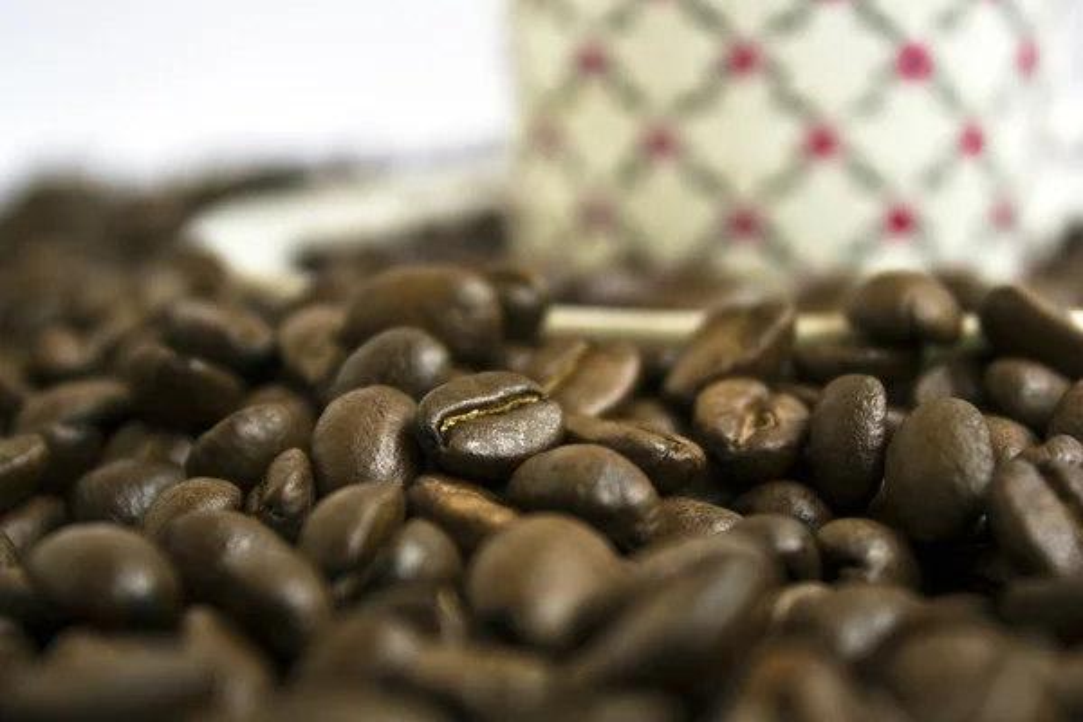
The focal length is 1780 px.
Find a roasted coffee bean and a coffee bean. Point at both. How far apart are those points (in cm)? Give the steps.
Roasted coffee bean: pixel (681, 629), depth ≈ 9.1 cm
Coffee bean: pixel (249, 578), depth ≈ 10.1 cm
Gap in the image plane ≈ 2.4 cm
Depth gap = 10.1 − 9.1 = 1.0 cm
Total distance = √(gap in the image plane² + depth gap²) = √(2.4² + 1.0²) = 2.6 cm
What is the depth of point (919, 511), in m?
0.111
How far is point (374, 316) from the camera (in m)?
0.135
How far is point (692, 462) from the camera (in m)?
0.119
